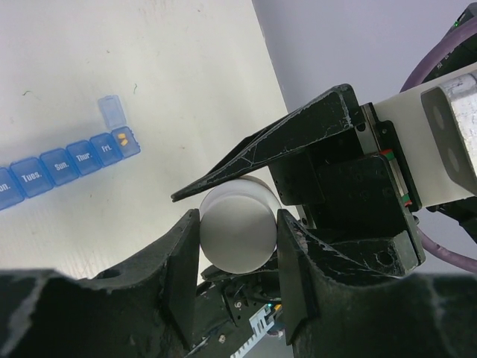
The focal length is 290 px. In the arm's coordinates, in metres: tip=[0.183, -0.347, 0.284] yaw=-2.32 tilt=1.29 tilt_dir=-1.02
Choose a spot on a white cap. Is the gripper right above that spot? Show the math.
White cap: at (239, 210)
Going straight down, the gripper lands at: (238, 216)
Gap right in the picture ≈ -0.008 m
Gap up in the picture ≈ 0.000 m
Picture right, in the arm's axes = (cos(yaw), sin(yaw)) = (cos(-2.32), sin(-2.32)) = (-0.681, -0.732)
Picture up, in the arm's axes = (-sin(yaw), cos(yaw)) = (0.732, -0.681)
Move = gap right * picture right + gap up * picture up = -0.008 * (-0.681, -0.732) + 0.000 * (0.732, -0.681) = (0.005, 0.006) m
New position = tip + move = (0.183, -0.347) + (0.005, 0.006) = (0.188, -0.341) m
Distance to move = sqrt(0.005^2 + 0.006^2) = 0.008 m
Lined up (within 0.02 m)? 0.008 < 0.02, so yes
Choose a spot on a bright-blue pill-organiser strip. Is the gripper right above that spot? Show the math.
Bright-blue pill-organiser strip: at (30, 177)
Going straight down, the gripper lands at: (238, 216)
Gap right in the picture ≈ -0.063 m
Gap up in the picture ≈ 0.067 m
Picture right, in the arm's axes = (cos(yaw), sin(yaw)) = (cos(-2.32), sin(-2.32)) = (-0.681, -0.732)
Picture up, in the arm's axes = (-sin(yaw), cos(yaw)) = (0.732, -0.681)
Move = gap right * picture right + gap up * picture up = -0.063 * (-0.681, -0.732) + 0.067 * (0.732, -0.681) = (0.092, 0.000) m
New position = tip + move = (0.183, -0.347) + (0.092, 0.000) = (0.275, -0.347) m
Distance to move = sqrt(0.092^2 + 0.000^2) = 0.092 m
Lined up (within 0.02 m)? 0.092 >= 0.02, so no
